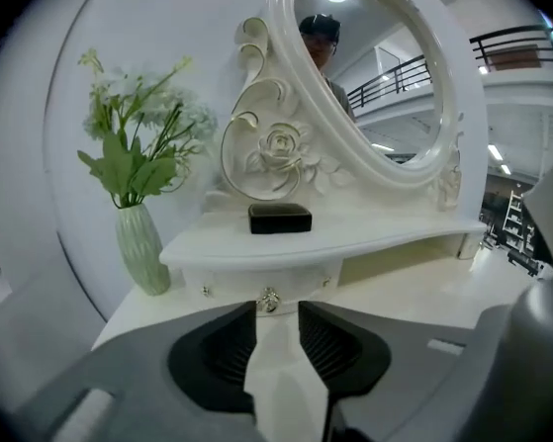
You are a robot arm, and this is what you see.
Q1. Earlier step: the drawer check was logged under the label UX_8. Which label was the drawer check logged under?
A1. The drawer check was logged under UX_8.

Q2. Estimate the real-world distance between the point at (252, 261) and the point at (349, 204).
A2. Straight line: 22 cm.

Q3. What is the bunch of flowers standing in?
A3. A ribbed vase

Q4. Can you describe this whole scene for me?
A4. A gripper is facing a vanity table with a carved rose decoration and an oval mirror, which shows a person in a cap. A dark box sits on the raised shelf above a drawer, and a vase of flowers stands to the left. In the background there is a large indoor space with an upper level and a railing.

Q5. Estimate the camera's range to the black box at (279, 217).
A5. About 15 cm from the camera.

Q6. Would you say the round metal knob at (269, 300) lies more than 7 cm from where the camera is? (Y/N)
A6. Y

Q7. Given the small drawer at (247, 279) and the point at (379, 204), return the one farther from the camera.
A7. I think the point at (379, 204).

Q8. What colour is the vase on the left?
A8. The vase is pale green.

